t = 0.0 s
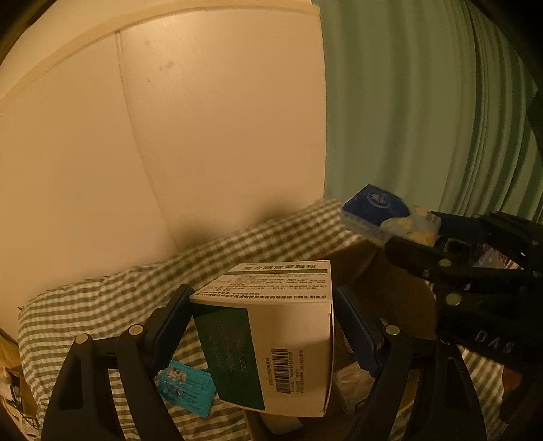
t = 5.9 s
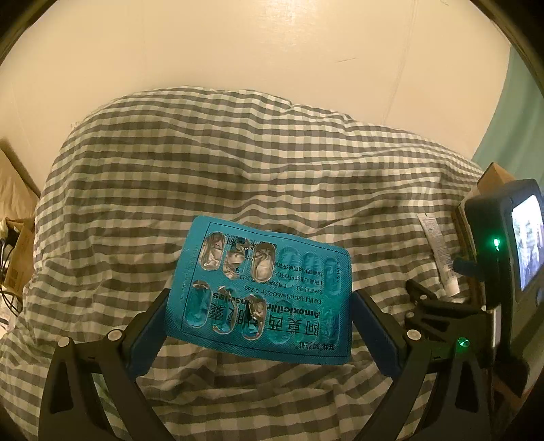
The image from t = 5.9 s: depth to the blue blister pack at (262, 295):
9.4 cm
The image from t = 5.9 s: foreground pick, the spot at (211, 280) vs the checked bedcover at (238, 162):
The spot at (211, 280)
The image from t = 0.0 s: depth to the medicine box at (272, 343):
8.5 cm
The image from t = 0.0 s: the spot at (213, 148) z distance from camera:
28.3 cm
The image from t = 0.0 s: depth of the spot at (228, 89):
24.0 cm
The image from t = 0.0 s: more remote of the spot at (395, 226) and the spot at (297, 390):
The spot at (395, 226)
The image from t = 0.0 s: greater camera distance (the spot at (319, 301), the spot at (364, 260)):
The spot at (364, 260)
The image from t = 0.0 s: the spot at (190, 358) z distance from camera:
23.9 cm
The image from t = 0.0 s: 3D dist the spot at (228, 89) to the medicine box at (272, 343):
29.7 cm
